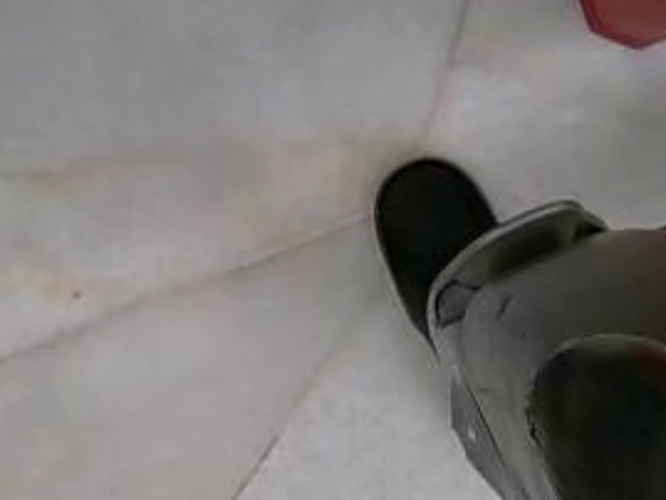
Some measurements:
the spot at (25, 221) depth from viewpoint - 631 millimeters
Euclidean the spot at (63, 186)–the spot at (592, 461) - 569 millimeters
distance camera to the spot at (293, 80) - 619 millimeters
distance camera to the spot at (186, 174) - 626 millimeters
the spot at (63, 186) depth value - 627 millimeters
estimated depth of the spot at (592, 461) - 97 millimeters
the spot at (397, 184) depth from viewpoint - 615 millimeters
